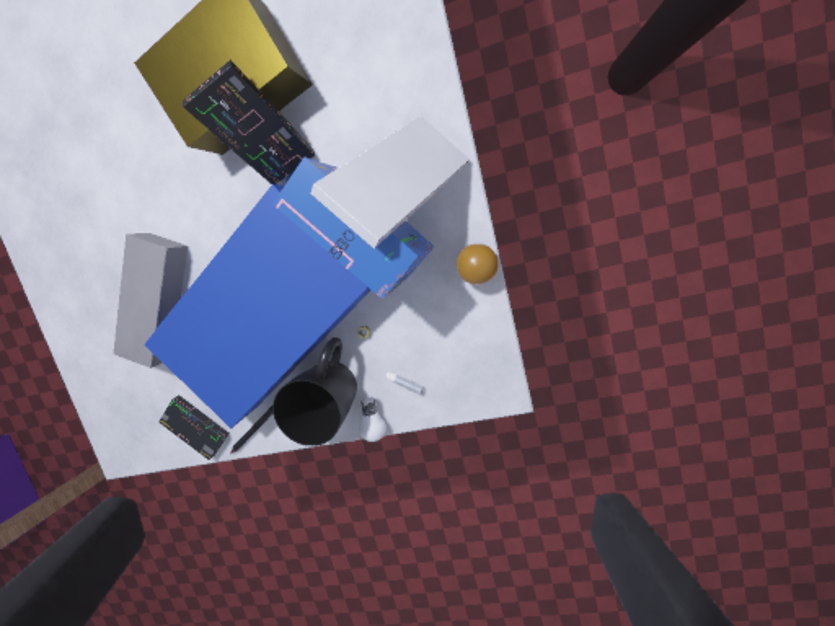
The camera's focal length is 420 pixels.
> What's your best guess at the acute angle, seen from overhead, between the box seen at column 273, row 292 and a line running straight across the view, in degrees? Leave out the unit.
45
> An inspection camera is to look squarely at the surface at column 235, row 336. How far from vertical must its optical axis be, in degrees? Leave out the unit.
0
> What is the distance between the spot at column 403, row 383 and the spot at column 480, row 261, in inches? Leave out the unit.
7
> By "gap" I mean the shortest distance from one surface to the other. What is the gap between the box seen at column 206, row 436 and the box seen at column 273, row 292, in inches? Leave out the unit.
2
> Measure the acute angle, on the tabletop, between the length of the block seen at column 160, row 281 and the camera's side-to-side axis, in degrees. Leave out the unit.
73
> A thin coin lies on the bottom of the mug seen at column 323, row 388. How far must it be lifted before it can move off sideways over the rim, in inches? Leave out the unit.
3
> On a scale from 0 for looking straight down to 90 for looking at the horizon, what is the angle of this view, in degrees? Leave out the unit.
16
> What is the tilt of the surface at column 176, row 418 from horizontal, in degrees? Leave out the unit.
0
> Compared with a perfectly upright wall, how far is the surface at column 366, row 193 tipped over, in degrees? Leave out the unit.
36
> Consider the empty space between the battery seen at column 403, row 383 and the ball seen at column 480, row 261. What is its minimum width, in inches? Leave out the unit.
5
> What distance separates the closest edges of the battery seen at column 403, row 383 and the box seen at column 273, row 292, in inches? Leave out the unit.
3
